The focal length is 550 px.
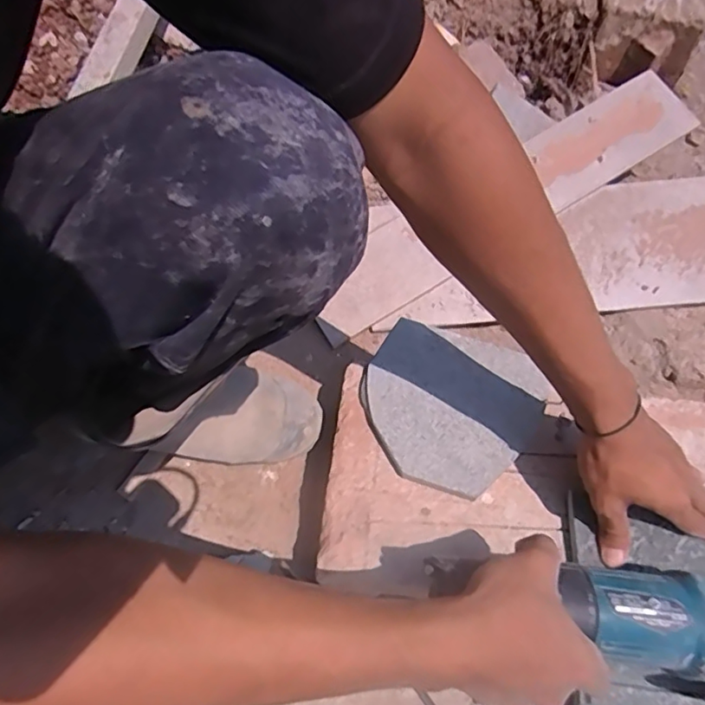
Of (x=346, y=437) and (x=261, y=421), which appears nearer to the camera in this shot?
(x=346, y=437)

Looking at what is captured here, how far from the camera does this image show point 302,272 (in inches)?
8.94

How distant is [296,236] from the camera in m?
0.212

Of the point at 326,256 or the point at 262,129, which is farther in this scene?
the point at 326,256

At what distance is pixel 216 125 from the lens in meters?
0.196

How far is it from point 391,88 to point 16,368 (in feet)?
0.791

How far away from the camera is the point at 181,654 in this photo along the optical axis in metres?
0.235

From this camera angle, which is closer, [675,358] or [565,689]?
[565,689]

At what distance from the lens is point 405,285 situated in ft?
2.212

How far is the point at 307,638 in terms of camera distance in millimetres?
258

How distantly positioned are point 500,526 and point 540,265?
0.246 m

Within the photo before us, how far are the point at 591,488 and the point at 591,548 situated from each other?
0.063m

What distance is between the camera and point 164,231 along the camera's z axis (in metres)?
0.201

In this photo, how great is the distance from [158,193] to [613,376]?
30.5 cm

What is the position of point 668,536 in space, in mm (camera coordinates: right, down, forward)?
(254, 148, 443)

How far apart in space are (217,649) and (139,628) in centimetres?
3.5

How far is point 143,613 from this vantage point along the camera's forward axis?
23.7 cm

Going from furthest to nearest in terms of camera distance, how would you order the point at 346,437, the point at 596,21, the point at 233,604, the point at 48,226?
the point at 596,21 → the point at 346,437 → the point at 233,604 → the point at 48,226

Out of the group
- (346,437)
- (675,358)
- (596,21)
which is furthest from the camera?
(596,21)

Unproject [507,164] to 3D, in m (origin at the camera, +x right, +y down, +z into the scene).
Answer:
(0.082, -0.100, 0.290)

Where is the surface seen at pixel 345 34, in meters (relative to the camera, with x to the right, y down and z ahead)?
(-0.003, -0.135, 0.233)

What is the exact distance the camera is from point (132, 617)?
23.4 centimetres

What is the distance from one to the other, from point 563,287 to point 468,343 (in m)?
0.204
